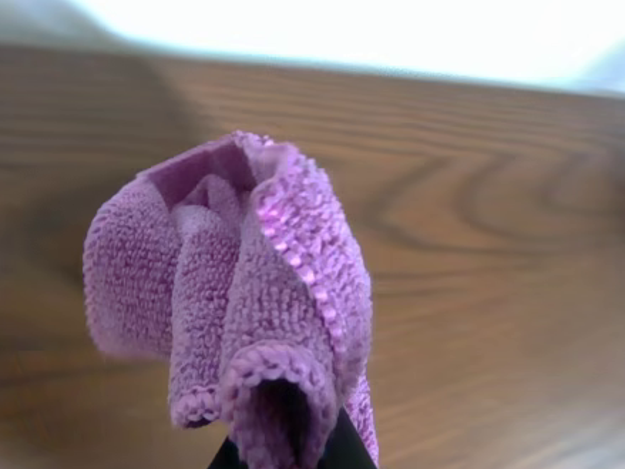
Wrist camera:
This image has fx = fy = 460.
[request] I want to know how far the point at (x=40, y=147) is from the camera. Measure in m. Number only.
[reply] 0.209
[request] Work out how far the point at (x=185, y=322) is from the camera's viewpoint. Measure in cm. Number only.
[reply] 9.7
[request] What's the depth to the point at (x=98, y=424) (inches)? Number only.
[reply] 7.5
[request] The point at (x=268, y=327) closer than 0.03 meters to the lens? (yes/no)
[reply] No.
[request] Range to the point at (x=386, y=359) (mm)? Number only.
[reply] 276
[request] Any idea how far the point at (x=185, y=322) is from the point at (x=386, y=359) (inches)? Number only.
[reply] 7.9
